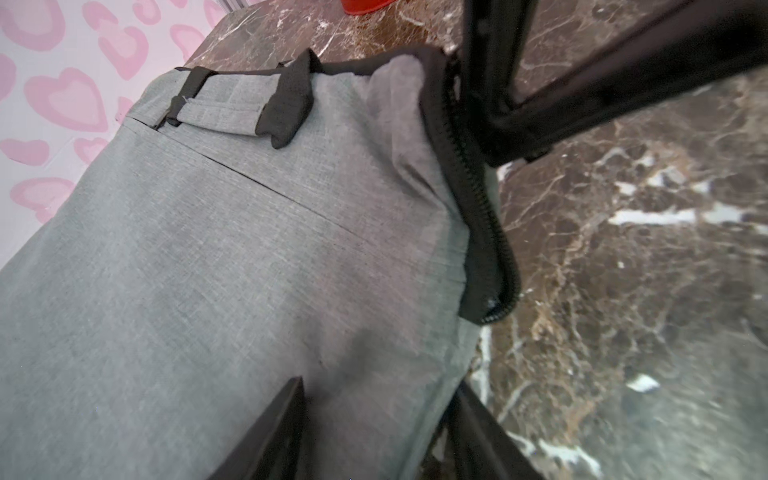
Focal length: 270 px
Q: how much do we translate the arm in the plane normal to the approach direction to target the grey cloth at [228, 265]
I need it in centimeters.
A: Shift 6.7 centimetres left and 2.3 centimetres up.
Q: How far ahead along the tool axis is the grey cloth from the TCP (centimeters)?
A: About 4.2 centimetres, forward only.
